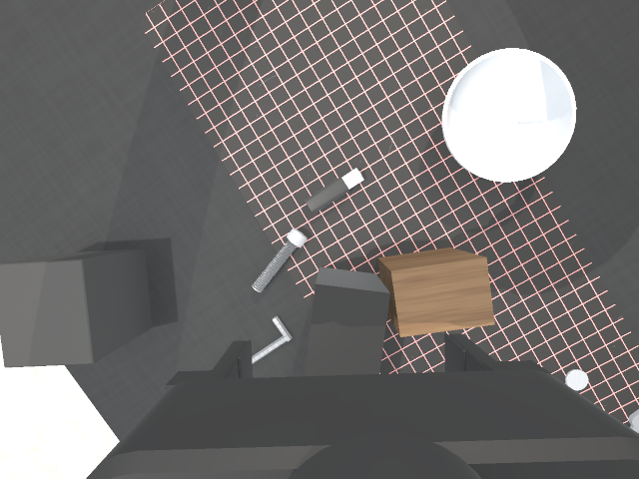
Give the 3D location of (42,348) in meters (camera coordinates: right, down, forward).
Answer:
(-0.188, 0.074, 0.231)

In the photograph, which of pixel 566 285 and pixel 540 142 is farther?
pixel 566 285

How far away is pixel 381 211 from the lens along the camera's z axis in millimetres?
291

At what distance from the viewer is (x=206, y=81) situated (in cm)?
28.9

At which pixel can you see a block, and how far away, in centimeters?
(346, 323), 22.4 centimeters

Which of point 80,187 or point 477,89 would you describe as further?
point 80,187

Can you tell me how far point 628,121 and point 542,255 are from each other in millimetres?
128

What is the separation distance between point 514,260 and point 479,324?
96 millimetres

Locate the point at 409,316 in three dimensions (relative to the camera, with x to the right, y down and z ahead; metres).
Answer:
(0.060, 0.051, 0.226)

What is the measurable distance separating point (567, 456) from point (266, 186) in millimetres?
260

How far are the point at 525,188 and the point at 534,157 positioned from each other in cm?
3.0

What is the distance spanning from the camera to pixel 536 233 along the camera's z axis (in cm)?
28.7

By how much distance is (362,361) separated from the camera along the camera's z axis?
0.739 feet

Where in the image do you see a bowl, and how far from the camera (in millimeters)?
[508, 115], 277 millimeters

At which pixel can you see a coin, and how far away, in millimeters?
(576,379), 292 millimeters

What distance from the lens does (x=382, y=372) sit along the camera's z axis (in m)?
0.30

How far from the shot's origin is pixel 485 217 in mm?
288

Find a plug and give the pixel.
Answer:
(333, 191)

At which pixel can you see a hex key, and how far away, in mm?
(275, 343), 298 mm

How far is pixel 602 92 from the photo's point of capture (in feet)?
0.91

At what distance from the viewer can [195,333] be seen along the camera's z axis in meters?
0.31

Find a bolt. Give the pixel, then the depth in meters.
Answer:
[280, 258], 0.285 meters
